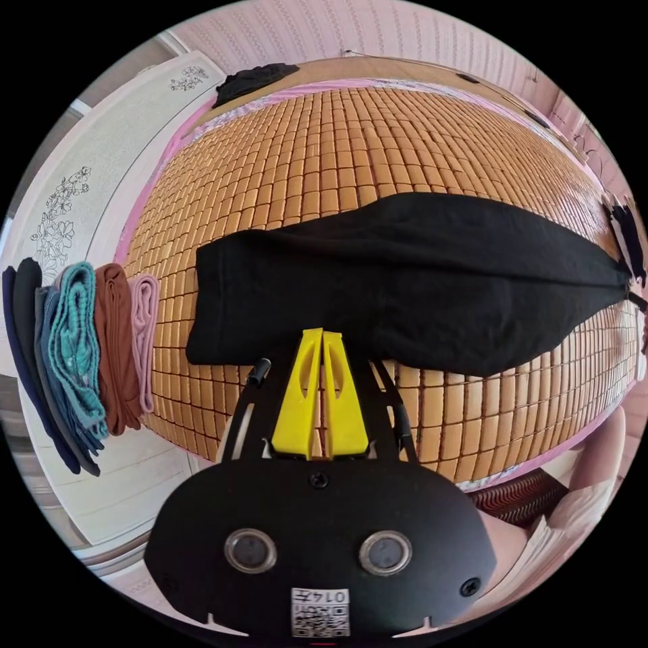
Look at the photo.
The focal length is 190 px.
**Question:** depth of pixel (x=241, y=266)
A: 24 cm
B: 44 cm
**Answer:** A

**Question:** Is the gap between the camera and pixel (x=158, y=324) smaller than 10 cm?
A: No
B: Yes
**Answer:** A

**Question:** So how far away from us is pixel (x=474, y=417) in this picture?
A: 4 cm
B: 8 cm
C: 2 cm
D: 17 cm
**Answer:** D

**Question:** Which object lies further away from the lens, pixel (x=244, y=356) or pixel (x=392, y=333)?
A: pixel (x=392, y=333)
B: pixel (x=244, y=356)
**Answer:** B

